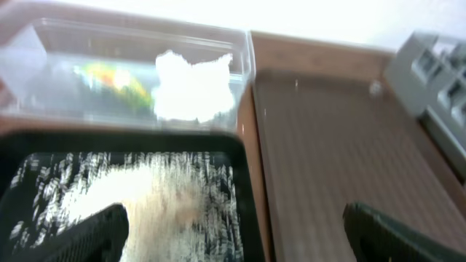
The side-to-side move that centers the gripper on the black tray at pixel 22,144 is 0.239 m to the left.
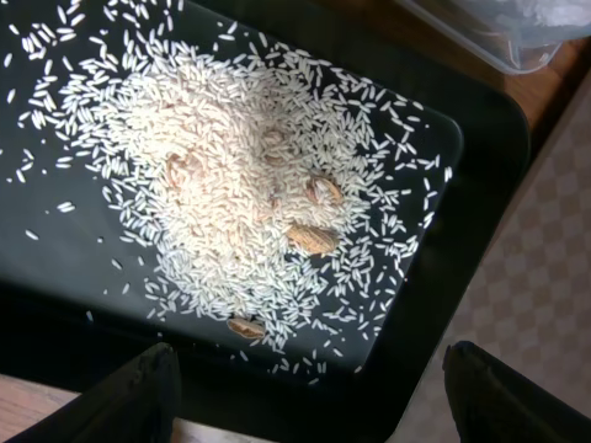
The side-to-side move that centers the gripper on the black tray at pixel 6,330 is 0.140 m to the left.
